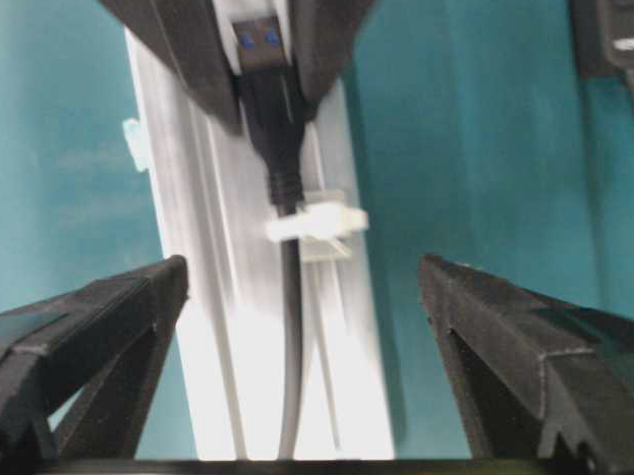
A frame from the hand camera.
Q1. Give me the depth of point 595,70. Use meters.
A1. 0.219 m

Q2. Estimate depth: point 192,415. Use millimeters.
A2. 201 mm

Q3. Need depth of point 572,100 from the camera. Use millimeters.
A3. 230 mm

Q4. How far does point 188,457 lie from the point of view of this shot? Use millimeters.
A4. 223 mm

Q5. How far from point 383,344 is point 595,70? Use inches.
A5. 4.5 in

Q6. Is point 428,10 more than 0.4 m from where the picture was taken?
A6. nope

